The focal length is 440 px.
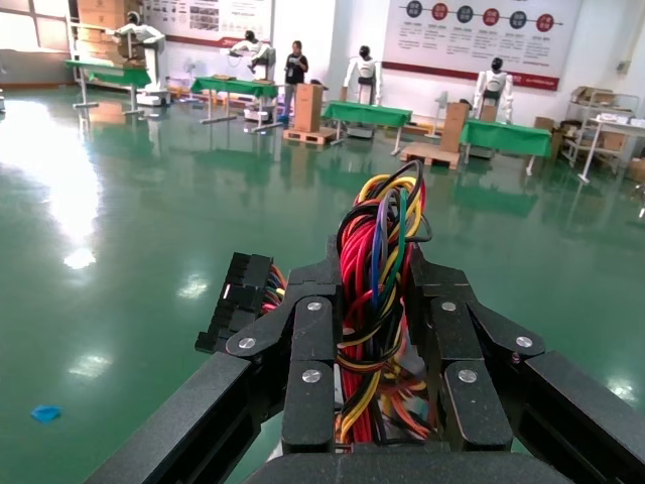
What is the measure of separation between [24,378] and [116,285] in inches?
29.15

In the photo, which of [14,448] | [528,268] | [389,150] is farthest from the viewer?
[389,150]

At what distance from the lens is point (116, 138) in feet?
17.769

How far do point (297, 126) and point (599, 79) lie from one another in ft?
18.252

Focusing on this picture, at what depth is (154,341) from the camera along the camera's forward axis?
6.459 feet

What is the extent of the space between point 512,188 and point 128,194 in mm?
4621

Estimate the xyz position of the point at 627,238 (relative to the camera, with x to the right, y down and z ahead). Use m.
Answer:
(3.146, -0.036, 4.356)

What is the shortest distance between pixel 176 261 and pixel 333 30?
7.116m

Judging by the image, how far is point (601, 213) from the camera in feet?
16.947

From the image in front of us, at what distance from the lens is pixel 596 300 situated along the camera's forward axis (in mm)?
2924

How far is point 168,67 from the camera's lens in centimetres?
961.7

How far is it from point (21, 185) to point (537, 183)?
6.133 metres

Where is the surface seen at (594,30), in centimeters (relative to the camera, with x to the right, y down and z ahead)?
(477.5, -371.5, 746.8)

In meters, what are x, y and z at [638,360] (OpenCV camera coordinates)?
(1.734, 0.651, 2.304)

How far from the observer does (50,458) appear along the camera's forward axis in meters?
1.381

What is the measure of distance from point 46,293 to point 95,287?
0.210 meters

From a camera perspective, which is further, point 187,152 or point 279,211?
point 187,152

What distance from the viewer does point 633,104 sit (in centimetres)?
729.8

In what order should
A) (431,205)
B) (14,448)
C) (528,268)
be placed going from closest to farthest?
(14,448), (528,268), (431,205)

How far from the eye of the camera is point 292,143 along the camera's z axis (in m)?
6.574

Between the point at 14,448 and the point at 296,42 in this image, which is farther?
the point at 296,42

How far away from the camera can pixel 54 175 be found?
3.872 meters

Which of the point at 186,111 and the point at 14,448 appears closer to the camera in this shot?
the point at 14,448
